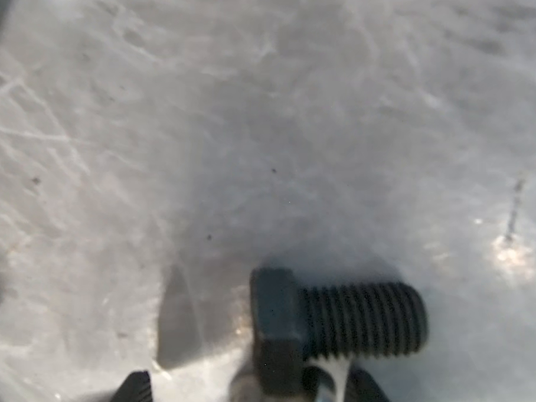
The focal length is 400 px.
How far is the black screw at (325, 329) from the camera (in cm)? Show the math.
Real size: about 3.6 cm
Edge pixels: (254, 333), (427, 324)
Size in pixels = sqrt((427 - 254)^2 + (333 - 324)^2) = 173 px
Depth = focal length * real size / size in pixels = 400 * 3.6 / 173 = 8.3 cm
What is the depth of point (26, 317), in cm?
10.5
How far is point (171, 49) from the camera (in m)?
0.08
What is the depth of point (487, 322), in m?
0.09
